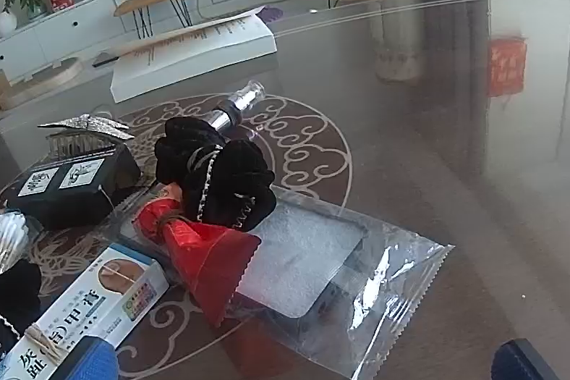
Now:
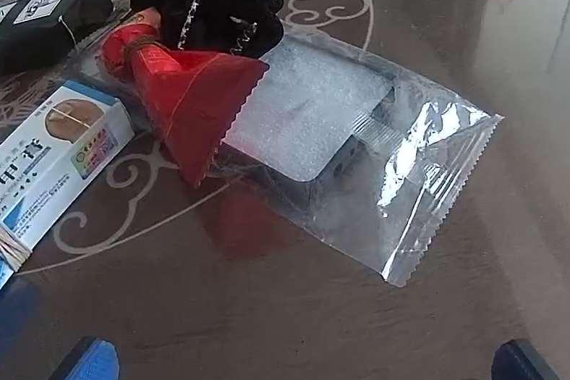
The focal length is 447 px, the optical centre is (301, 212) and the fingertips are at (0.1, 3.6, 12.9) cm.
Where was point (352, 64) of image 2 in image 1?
[332, 220]
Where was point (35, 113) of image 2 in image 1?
[89, 269]
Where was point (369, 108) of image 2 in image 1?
[344, 257]
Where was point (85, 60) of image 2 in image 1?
[123, 223]
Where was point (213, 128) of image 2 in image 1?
[226, 285]
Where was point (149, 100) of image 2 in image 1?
[178, 264]
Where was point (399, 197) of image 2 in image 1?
[365, 323]
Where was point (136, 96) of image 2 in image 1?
[167, 256]
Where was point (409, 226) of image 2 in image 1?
[372, 344]
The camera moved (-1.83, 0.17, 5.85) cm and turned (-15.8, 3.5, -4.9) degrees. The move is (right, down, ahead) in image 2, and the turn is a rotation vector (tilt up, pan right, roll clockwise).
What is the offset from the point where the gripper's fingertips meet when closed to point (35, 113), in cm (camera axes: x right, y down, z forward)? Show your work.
Same point in image 1: (89, 269)
Lens distortion: too large to triangulate
Depth by eye: about 17.8 cm
Right of the camera: about -12.4 cm
Down from the camera: about -4.6 cm
From the fingertips = (right, down, depth) - fingertips = (-12.4, -4.6, 17.8) - (0.1, 3.6, 12.9) = (-12.5, -8.2, 4.9) cm
Between the fingers? no
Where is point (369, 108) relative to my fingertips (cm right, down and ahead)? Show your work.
Same point in image 1: (344, 257)
Lens distortion: small
Without the rotation = (344, 257) rotated by (15.8, -3.5, 4.9) degrees = (318, 135)
Shift in x = 318 - 369 = -51 px
Pixels from centre = 318 - 301 = 17 px
Depth = (focal length * move right - pixels from centre * move ahead) / shift = (447 * (-1.83) - 17 * 5.85) / (-51) = (-818.01 - 99.45) / (-51) = -917.46 / (-51) = 18.0 cm
Right of the camera = (x - centre x) * depth / focal length = (369 - 301) * 18.0 / 447 = 2.7 cm
Down from the camera = (y - centre y) * depth / focal length = (108 - 212) * 18.0 / 447 = -4.2 cm
From the fingertips = (right, down, depth) - fingertips = (2.7, -4.2, 18.0) - (0.1, 3.6, 12.9) = (2.6, -7.8, 5.1) cm
Between the fingers? no
